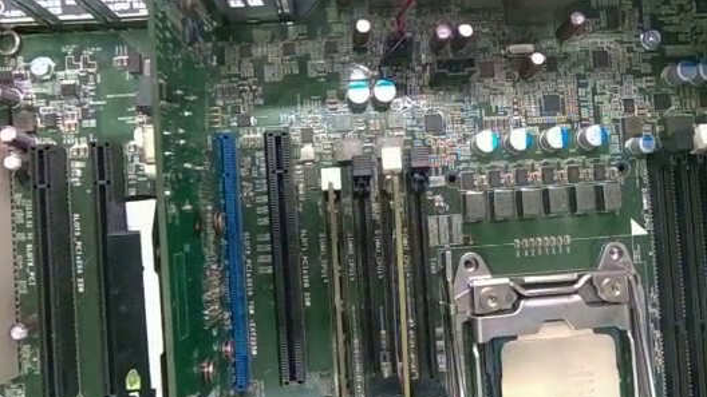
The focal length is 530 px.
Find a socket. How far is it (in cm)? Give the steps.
Pixel: (556, 364)
Edge pixels: (459, 366), (651, 355)
Apparent span = √((651 − 459)² + (366 − 355)²) = 192 px
True span ≈ 7.3 cm
Distance from the camera = focal length × true span ÷ apparent span = 530 × 7.3 ÷ 192 = 20.2 cm
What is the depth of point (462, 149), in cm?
20.0
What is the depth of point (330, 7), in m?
0.199
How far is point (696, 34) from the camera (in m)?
0.208
